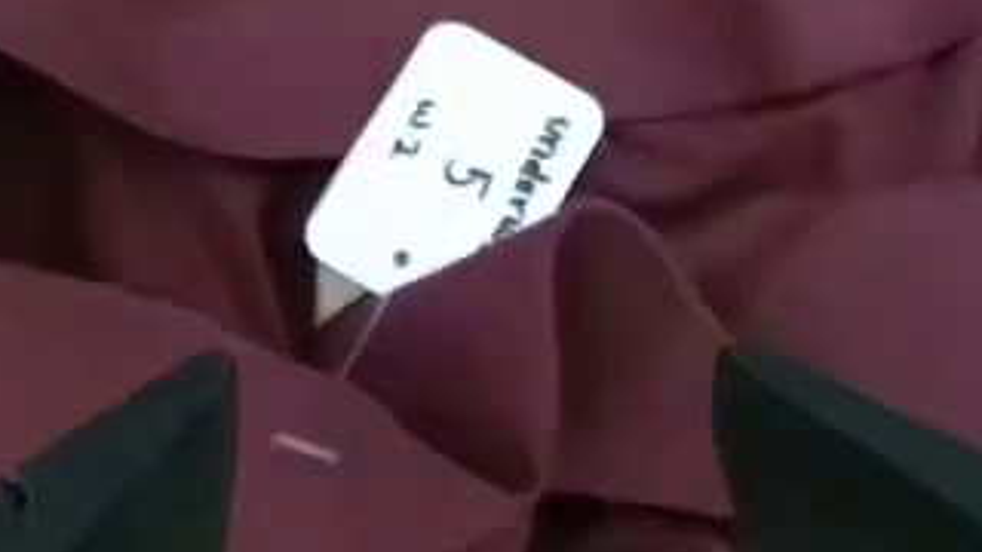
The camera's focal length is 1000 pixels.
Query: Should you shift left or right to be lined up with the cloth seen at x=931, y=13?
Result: Right.
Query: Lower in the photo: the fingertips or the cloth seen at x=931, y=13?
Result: The fingertips.
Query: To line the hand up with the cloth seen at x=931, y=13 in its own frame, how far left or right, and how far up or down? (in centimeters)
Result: 8.3 centimeters to the right / 2.9 centimeters up.
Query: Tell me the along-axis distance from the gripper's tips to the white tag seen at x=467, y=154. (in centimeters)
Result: 6.8 centimeters.
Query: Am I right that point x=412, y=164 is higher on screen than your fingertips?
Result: Yes.
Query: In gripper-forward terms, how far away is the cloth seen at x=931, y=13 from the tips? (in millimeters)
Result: 70 millimeters.
